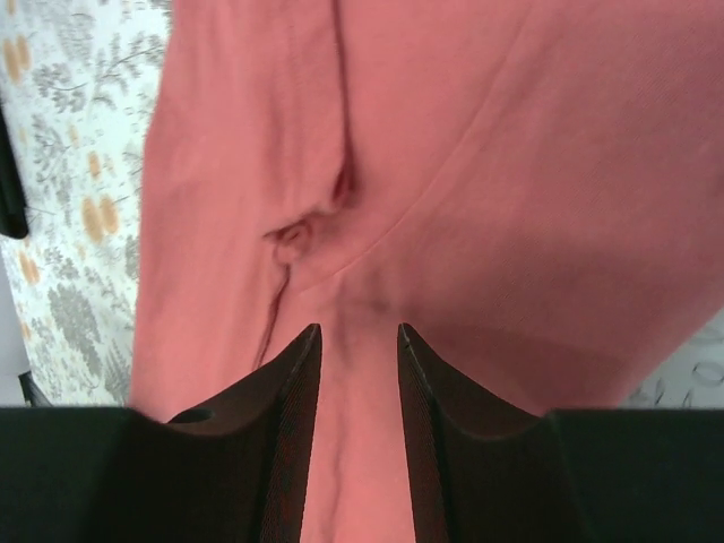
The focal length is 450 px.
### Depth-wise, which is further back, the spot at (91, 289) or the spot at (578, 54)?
The spot at (91, 289).

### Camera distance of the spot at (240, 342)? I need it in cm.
23.6 cm.

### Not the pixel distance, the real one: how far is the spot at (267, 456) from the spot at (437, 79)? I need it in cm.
12.4 cm.

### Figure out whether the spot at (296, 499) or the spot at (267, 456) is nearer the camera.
The spot at (267, 456).

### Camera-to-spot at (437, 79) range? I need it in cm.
14.2 cm.

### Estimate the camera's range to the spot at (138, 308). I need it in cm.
30.1 cm.

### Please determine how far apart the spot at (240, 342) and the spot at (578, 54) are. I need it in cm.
19.5 cm.

